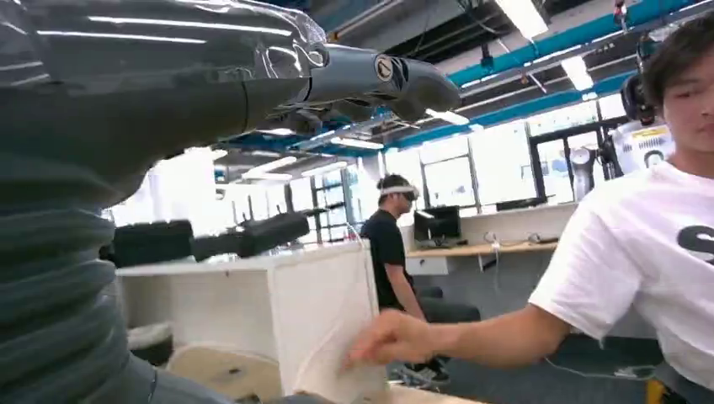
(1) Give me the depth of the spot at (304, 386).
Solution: Roughly 43.6cm.
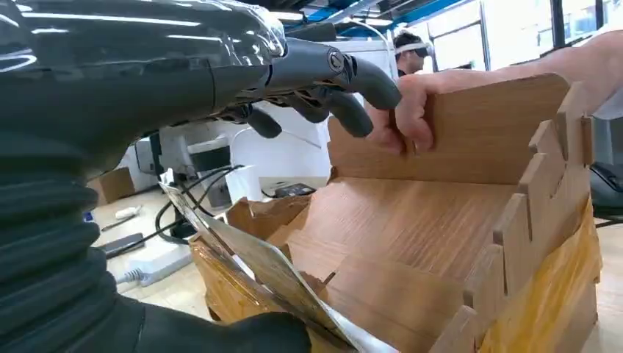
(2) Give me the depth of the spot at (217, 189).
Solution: Roughly 61.6cm.
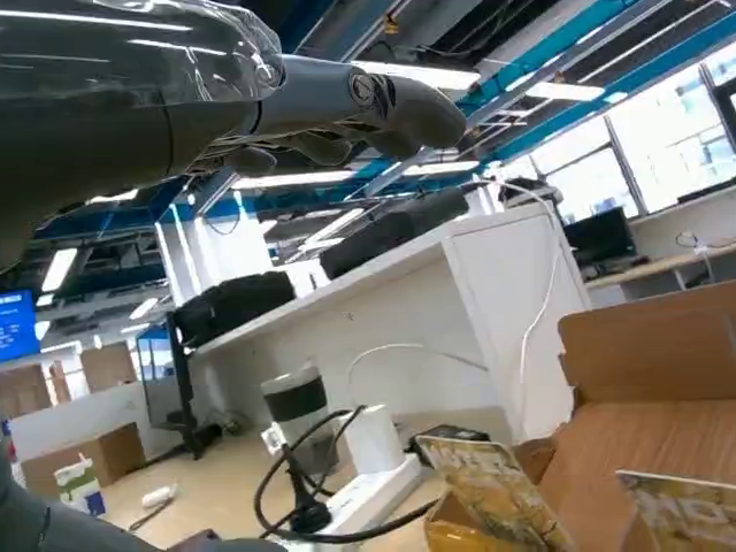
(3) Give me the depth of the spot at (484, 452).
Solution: Roughly 18.5cm.
